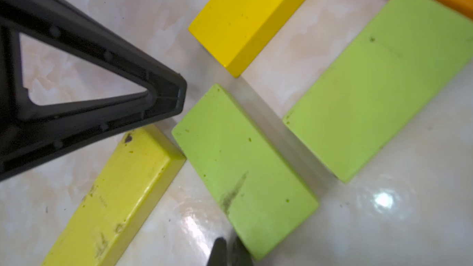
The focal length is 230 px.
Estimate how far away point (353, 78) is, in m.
0.080
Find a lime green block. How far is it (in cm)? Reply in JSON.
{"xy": [417, 42], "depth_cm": 7.5}
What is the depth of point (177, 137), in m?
0.104
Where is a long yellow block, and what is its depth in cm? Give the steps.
Pixel: (145, 162)
Edges: (82, 201), (134, 236)
Size in the image = √((134 − 82)² + (236 − 201)²) = 63 px
True size ≈ 3.1 cm
Distance = focal length × true size ÷ size in the image = 230 × 3.1 ÷ 63 = 11.3 cm
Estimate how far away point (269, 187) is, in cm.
8.4
